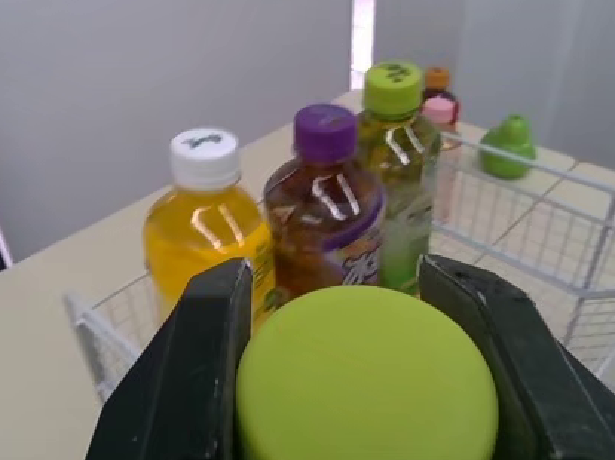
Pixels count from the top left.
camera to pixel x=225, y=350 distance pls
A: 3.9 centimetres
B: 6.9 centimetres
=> B: 6.9 centimetres
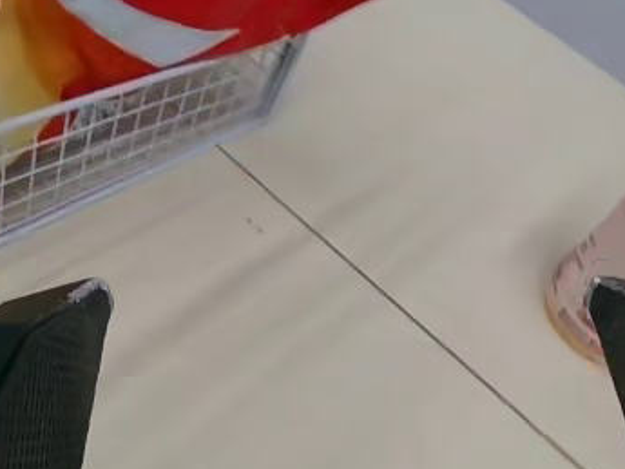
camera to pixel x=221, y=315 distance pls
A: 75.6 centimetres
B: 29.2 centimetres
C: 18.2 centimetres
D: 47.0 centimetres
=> B: 29.2 centimetres
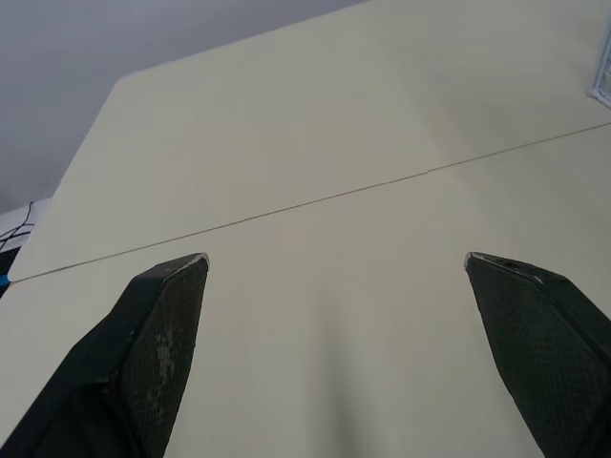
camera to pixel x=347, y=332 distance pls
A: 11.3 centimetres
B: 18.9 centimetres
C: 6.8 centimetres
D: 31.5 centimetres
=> B: 18.9 centimetres
